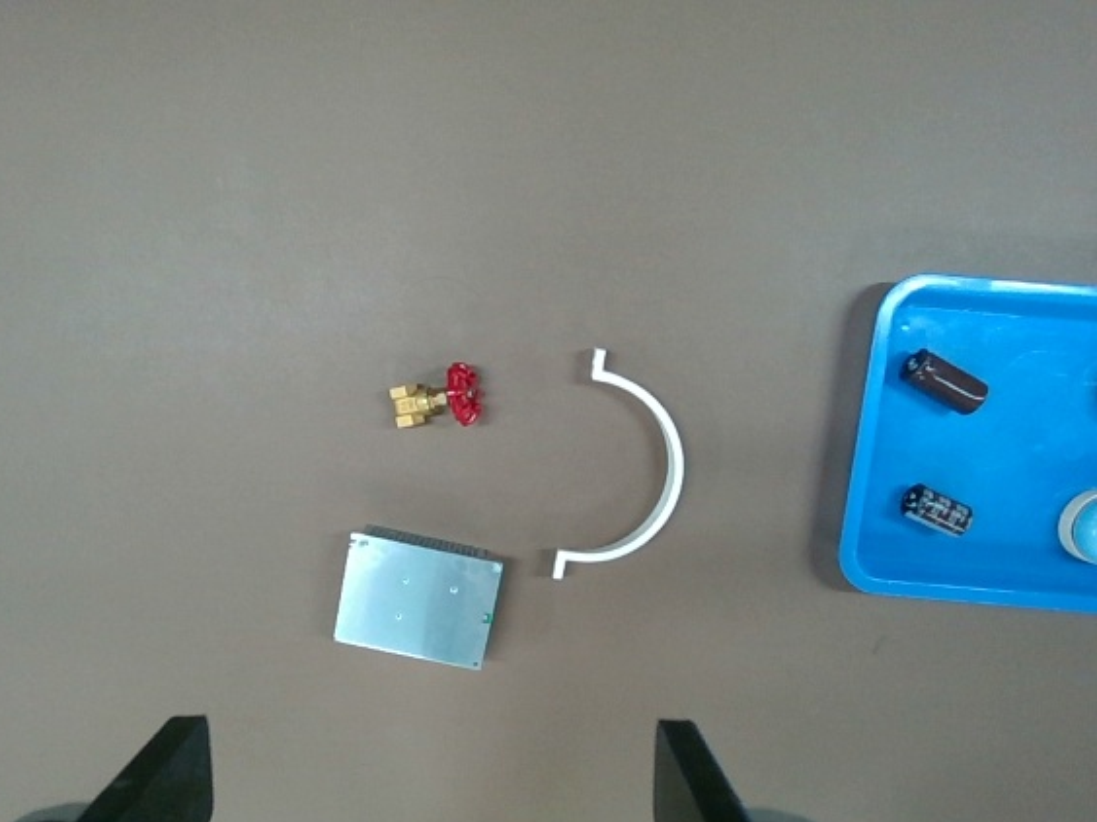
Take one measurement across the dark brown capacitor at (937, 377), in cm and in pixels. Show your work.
True span ~ 6.7 cm
Opposite edges: (906, 360), (980, 402)
Apparent span = sqrt((980 - 906)**2 + (402 - 360)**2) = 85 px
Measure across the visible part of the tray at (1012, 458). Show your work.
True span ~ 26.1 cm
Opposite edges: (966, 600), (990, 282)
Apparent span = sqrt((990 - 966)**2 + (600 - 282)**2) = 319 px
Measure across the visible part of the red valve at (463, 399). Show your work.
True span ~ 5.1 cm
Opposite edges: (463, 363), (463, 425)
Apparent span = 425 - 363 = 62 px
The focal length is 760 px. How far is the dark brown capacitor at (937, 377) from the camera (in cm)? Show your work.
Depth = focal length * true span / apparent span = 760 * 6.7 / 85 = 59.9 cm
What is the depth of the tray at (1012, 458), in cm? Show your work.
Depth = focal length * true span / apparent span = 760 * 26.1 / 319 = 62.2 cm
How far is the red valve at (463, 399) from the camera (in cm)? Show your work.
Depth = focal length * true span / apparent span = 760 * 5.1 / 62 = 62.5 cm
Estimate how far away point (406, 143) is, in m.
0.619
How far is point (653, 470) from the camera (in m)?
0.655
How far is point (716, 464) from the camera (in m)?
0.652
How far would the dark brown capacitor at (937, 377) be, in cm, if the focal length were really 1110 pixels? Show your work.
Depth = focal length * true span / apparent span = 1110 * 6.7 / 85 = 87.5 cm
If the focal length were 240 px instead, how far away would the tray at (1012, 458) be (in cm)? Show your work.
Depth = focal length * true span / apparent span = 240 * 26.1 / 319 = 19.6 cm
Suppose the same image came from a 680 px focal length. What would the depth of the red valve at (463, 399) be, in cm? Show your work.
Depth = focal length * true span / apparent span = 680 * 5.1 / 62 = 55.9 cm
